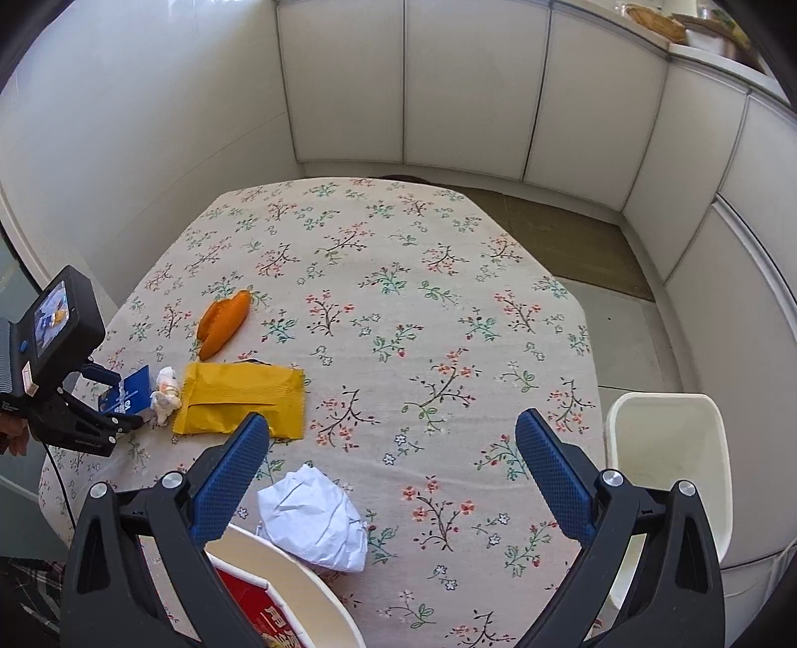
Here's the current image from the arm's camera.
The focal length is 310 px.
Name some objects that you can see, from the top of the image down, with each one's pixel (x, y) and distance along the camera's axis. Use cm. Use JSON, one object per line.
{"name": "brown floor mat", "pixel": [572, 245], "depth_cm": 79.8}
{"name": "orange plastic object", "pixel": [222, 319], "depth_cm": 27.9}
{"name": "yellow packet", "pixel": [215, 397], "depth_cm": 23.0}
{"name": "small white figurine", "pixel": [166, 399], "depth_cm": 21.6}
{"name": "crumpled white paper", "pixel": [304, 514], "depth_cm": 14.7}

